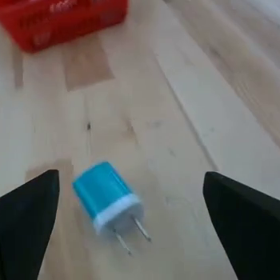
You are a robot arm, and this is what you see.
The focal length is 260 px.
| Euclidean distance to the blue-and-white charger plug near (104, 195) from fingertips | 3.9cm. |
